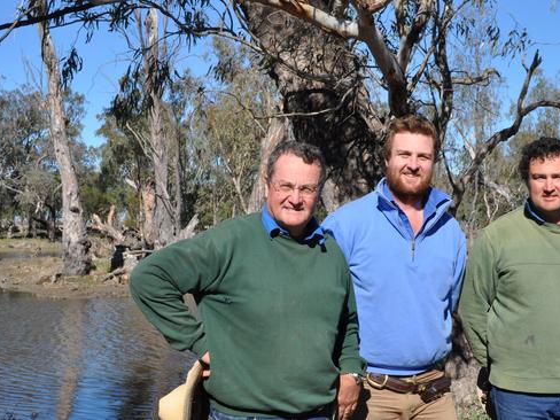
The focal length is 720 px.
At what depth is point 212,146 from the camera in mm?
29579

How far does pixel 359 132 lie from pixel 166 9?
182 centimetres

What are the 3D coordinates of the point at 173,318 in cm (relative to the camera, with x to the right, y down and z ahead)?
(-33, 34, 228)

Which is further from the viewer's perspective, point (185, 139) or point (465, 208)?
point (185, 139)

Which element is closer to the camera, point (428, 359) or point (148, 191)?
point (428, 359)

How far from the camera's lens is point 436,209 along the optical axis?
265cm

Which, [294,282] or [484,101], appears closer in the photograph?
[294,282]

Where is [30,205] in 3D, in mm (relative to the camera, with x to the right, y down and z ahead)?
(-15185, -245, 44779)

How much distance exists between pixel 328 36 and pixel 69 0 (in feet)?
6.13

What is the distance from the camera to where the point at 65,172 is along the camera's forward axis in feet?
68.2

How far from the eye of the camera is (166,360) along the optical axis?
9.93 meters

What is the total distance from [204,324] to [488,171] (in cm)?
2532

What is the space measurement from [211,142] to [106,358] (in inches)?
773

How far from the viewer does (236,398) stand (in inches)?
88.7

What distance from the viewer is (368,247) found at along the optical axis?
2568 mm

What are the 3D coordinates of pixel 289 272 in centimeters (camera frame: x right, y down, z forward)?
(3, 20, 228)

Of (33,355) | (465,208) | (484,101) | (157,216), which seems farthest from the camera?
(465,208)

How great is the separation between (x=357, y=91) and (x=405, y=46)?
55 centimetres

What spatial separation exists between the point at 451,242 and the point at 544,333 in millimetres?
460

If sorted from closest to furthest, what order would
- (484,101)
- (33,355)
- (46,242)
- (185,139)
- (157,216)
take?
1. (33,355)
2. (484,101)
3. (157,216)
4. (185,139)
5. (46,242)

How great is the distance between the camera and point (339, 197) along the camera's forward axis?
5.36m

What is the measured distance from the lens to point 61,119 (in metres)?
20.9

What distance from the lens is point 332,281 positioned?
7.67ft
